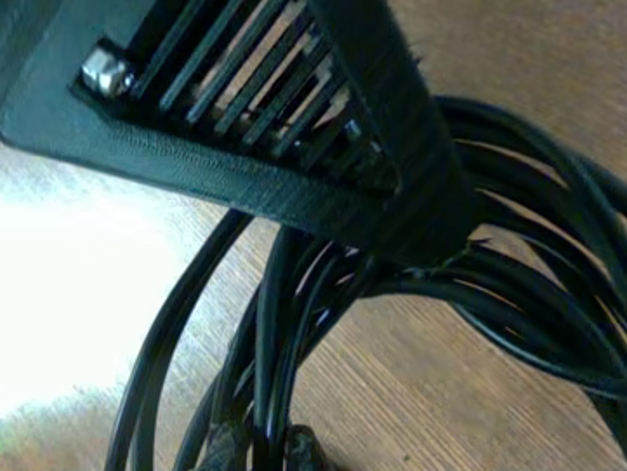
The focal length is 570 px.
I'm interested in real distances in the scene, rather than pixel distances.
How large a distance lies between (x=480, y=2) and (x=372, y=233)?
16.8 centimetres

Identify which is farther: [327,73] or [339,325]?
[339,325]

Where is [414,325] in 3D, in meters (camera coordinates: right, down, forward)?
(0.039, 0.035, 0.222)

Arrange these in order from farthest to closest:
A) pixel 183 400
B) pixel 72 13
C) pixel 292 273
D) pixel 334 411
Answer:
pixel 183 400, pixel 334 411, pixel 292 273, pixel 72 13

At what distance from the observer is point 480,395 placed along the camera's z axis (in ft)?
0.681

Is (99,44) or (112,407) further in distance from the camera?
(112,407)

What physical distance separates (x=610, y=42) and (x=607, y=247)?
13.7 centimetres

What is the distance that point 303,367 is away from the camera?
239 mm

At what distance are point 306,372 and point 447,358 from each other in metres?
0.059

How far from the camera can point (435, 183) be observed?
3.81 inches

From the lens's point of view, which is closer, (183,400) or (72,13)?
(72,13)

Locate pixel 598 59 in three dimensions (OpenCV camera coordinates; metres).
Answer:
(0.101, -0.062, 0.207)

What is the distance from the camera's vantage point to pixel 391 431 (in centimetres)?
21.9

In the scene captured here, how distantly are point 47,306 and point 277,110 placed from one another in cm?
27.1

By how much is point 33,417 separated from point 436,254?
0.943 feet

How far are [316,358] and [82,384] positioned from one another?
14.0cm

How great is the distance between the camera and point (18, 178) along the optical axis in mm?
340

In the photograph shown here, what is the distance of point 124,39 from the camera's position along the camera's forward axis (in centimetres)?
8.2

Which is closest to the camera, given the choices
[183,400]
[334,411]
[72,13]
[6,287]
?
[72,13]

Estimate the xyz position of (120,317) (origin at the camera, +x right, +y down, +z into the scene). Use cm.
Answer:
(-10.1, 4.3, 28.8)

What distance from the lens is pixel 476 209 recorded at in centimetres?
10.0

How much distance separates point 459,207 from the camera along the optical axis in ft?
0.326

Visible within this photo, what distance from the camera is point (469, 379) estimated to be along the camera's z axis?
0.210 metres
